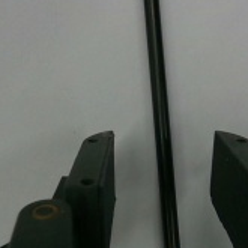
Input: Which is farther from the spot the photo was taken from, pixel (73, 214) or the pen located at (160, 105)?
Output: the pen located at (160, 105)
Input: Is the camera more than 0.2 m away from pixel (98, 239)?
Output: no
Input: What's the distance between pixel (98, 239) and the pen located at (160, 105)?
Output: 0.062 m
